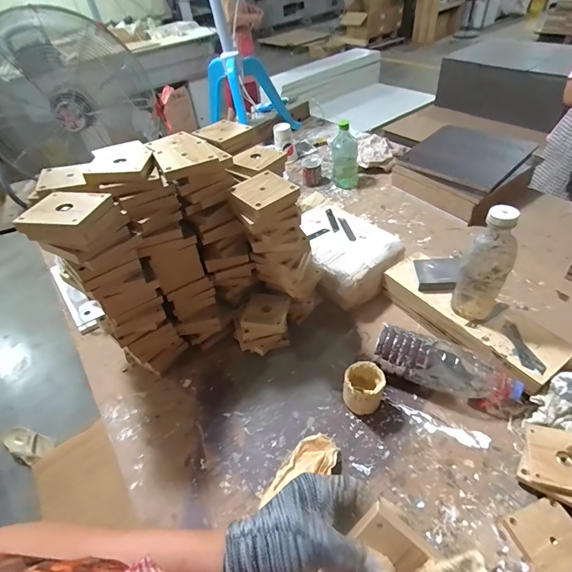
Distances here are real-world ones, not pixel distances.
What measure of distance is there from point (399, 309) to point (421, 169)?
0.473m

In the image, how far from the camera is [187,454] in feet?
1.813

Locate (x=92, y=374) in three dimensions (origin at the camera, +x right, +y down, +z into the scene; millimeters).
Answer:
(-380, 175, 669)

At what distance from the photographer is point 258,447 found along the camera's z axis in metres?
0.561

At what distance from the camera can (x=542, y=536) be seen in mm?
448

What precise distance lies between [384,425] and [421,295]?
26.8 cm

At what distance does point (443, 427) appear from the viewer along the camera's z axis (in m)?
0.574

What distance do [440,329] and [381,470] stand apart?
295 millimetres

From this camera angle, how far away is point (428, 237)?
3.015 feet

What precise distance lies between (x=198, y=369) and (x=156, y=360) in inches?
3.21

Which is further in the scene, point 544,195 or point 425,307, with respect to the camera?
point 544,195

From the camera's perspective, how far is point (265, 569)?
26.0 centimetres

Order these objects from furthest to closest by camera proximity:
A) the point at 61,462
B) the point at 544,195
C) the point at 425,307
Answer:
the point at 61,462
the point at 544,195
the point at 425,307

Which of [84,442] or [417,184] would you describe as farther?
[84,442]

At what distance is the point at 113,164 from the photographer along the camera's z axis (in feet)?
1.809

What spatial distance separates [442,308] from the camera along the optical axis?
2.185 feet

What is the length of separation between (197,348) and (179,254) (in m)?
0.228

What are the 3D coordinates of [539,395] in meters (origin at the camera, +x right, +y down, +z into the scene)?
(0.411, 0.178, 0.551)

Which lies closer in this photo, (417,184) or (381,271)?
(381,271)

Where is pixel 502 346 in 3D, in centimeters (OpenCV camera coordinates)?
(37.4, 10.5, 58.7)

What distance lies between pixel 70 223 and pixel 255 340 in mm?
374

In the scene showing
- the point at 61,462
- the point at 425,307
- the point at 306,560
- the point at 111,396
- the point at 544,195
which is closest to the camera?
the point at 306,560

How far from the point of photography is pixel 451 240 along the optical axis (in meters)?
0.897
